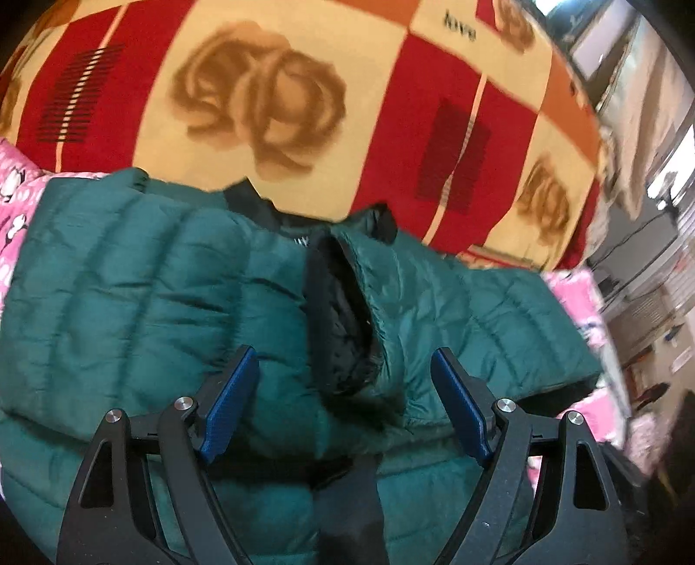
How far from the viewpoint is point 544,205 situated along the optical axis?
397mm

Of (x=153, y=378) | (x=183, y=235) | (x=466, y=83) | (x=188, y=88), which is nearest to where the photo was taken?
(x=153, y=378)

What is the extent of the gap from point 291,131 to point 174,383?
253 mm

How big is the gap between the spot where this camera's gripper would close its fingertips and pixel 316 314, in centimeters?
2.7

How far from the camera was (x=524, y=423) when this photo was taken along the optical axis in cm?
6.0

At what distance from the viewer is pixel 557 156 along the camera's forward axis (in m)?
0.346

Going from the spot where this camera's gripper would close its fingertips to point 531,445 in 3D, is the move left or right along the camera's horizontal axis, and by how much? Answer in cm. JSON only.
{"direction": "right", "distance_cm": 5.9}

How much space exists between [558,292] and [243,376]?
0.534m

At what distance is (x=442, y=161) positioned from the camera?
0.304 metres

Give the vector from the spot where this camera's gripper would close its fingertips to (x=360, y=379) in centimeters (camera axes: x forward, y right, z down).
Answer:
(-1.1, 0.8, 0.9)

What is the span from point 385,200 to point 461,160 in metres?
0.130

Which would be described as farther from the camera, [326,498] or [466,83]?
[466,83]

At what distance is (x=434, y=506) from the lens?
0.430 feet

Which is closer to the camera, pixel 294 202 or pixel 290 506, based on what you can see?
pixel 290 506

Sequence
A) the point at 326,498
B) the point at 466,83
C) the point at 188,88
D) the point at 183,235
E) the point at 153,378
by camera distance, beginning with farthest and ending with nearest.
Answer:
the point at 466,83 > the point at 188,88 > the point at 183,235 > the point at 326,498 > the point at 153,378

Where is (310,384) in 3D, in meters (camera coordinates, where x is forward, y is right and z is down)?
(0.129, -0.017, 0.051)

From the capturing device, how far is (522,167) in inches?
13.34

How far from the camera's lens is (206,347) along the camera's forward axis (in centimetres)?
11.4

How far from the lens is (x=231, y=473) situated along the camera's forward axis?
10.4cm

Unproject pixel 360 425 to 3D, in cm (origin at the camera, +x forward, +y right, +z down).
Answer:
(13.2, 0.9, 7.7)

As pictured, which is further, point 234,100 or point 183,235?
point 234,100

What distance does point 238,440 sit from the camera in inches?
3.96

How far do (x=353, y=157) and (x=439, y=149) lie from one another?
0.382 ft

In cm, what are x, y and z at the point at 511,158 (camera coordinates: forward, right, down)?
(32.7, 26.2, -19.8)

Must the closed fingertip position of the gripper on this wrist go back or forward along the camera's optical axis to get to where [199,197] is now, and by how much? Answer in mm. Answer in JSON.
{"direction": "forward", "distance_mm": 73}

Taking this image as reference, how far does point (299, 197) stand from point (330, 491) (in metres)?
0.267

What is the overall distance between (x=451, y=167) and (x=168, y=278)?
338mm
